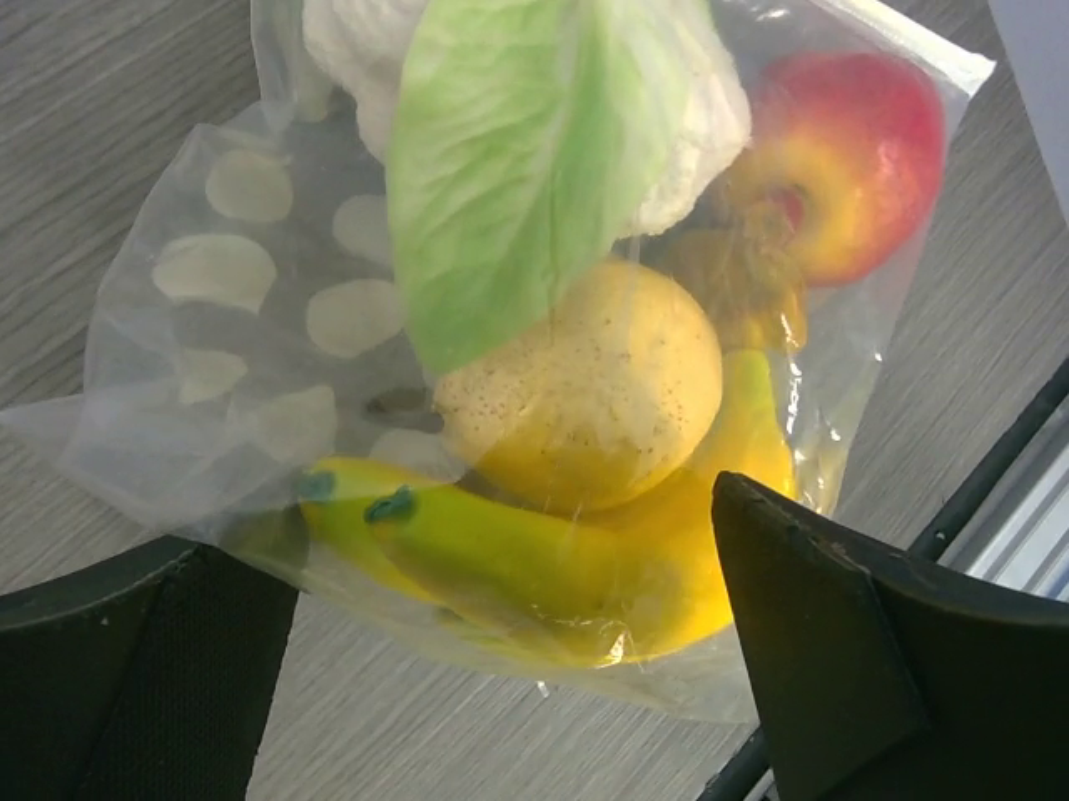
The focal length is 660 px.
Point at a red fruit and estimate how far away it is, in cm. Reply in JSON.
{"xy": [847, 151], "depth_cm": 19.5}
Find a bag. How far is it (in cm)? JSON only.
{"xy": [446, 324], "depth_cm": 12.9}
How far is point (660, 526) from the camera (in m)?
0.148
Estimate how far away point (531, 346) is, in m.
0.142
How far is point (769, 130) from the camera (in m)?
0.199
